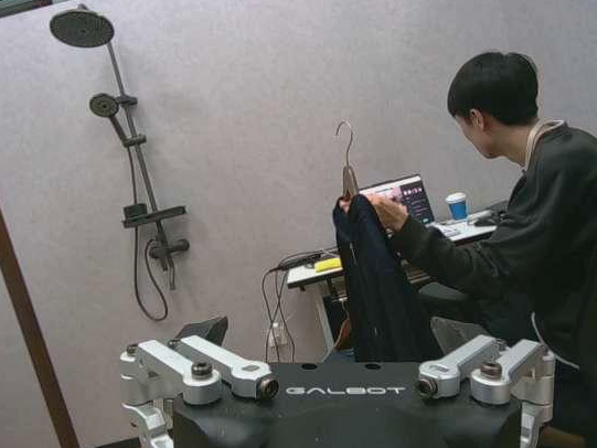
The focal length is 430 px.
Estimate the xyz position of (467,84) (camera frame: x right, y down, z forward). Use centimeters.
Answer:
(40.9, -33.9, 103.3)

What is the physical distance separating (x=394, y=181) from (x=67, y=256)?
5.270 ft

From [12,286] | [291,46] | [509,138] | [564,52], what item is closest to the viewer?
[509,138]

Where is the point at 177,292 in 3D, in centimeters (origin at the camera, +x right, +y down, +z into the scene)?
(-59.6, 33.8, 213.0)

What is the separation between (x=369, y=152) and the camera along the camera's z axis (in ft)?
6.773

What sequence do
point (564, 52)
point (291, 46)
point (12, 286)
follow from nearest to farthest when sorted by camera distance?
point (12, 286), point (564, 52), point (291, 46)

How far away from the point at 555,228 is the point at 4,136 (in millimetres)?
2323

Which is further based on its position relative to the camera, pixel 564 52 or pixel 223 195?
pixel 223 195

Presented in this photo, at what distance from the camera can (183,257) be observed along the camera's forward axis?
6.943 feet

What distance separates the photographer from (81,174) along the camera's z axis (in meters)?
2.091

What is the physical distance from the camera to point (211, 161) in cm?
207.8

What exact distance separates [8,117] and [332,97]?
154.9 cm

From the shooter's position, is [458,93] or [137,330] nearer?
[458,93]

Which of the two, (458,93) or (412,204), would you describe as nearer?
(458,93)

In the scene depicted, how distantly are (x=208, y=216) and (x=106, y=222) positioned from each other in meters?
0.495

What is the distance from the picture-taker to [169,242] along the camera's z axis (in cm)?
211.0

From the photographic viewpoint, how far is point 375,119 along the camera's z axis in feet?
6.733

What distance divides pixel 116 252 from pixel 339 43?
1.468 meters

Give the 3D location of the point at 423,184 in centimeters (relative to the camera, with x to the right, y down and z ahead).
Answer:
(60.3, -19.1, 207.4)

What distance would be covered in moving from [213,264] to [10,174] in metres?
1.066

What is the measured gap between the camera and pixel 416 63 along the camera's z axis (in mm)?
2029

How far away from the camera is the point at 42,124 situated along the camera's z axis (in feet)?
6.806

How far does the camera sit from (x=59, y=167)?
2.089m
